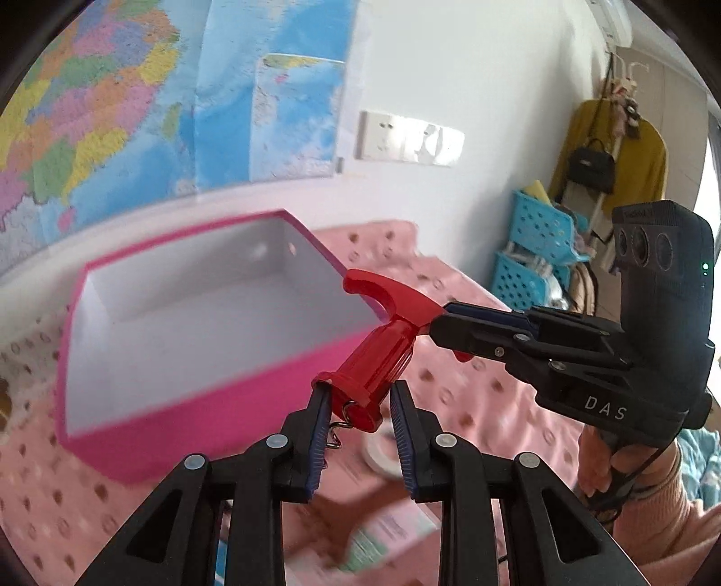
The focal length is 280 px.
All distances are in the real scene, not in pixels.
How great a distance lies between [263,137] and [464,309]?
33.4cm

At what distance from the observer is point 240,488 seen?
54 millimetres

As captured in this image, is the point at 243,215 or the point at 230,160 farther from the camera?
the point at 243,215

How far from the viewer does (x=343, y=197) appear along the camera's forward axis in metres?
0.433

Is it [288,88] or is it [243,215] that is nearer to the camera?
[288,88]

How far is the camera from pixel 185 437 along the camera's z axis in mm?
159

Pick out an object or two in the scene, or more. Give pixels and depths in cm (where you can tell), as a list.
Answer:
- red corkscrew (383, 356): 12.0 cm
- open pink box (212, 379)

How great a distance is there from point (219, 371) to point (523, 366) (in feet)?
0.934

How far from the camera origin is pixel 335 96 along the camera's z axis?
0.305 metres

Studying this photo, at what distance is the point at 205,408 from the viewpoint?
0.154m

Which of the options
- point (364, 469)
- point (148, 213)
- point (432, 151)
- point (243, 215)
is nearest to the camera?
point (364, 469)

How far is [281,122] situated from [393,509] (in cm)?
45.3

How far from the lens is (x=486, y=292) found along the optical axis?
473mm

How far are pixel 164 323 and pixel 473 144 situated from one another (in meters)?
0.687

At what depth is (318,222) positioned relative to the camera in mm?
437

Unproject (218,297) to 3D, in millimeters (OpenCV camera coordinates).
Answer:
(-202, -28, 355)

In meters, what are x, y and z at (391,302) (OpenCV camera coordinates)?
(0.016, -0.008, 0.148)

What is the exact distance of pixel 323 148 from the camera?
0.356m
